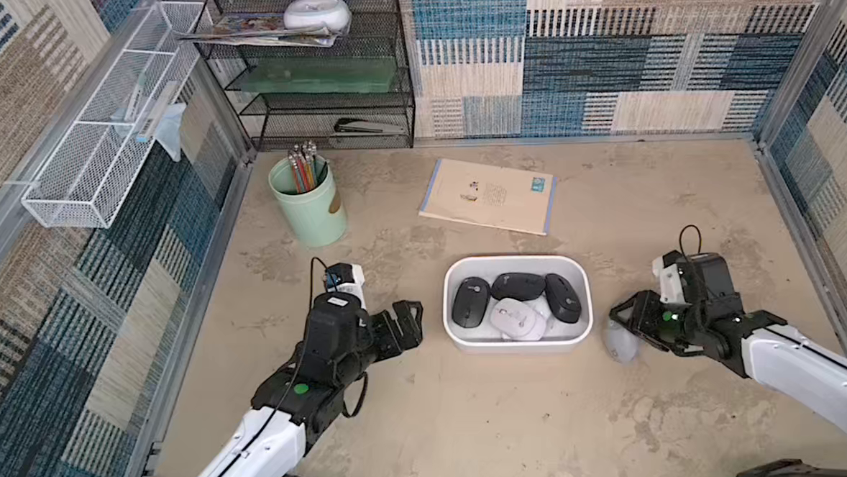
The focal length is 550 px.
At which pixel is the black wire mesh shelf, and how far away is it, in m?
(351, 93), 0.950 m
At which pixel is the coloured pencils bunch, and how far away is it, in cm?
(307, 169), 97.5 cm
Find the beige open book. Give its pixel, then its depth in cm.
(459, 191), 112.9 cm
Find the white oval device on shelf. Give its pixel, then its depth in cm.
(333, 14), 89.4 cm
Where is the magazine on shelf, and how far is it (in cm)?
(258, 29), 93.4 cm
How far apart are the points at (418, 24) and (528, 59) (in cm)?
23.2
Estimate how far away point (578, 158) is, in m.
1.200
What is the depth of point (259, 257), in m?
1.047
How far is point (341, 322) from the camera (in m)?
0.641
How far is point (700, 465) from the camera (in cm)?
81.2
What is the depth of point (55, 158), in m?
0.681
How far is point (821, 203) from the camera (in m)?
1.080
